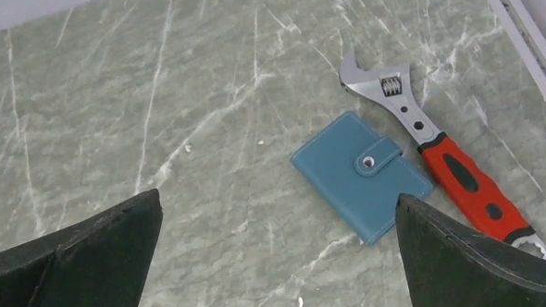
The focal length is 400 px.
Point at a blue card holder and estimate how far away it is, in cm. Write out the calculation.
Location: (351, 163)
Edge pixels: (330, 202), (394, 143)
Span in the image = √((394 - 330)² + (202 - 143)²) = 87 px
Actual span ≈ 7.7 cm
Distance from the camera = focal length · actual span / span in the image = 400 · 7.7 / 87 = 35.4 cm
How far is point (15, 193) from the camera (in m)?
0.43
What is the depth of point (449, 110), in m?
0.38
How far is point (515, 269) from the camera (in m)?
0.08
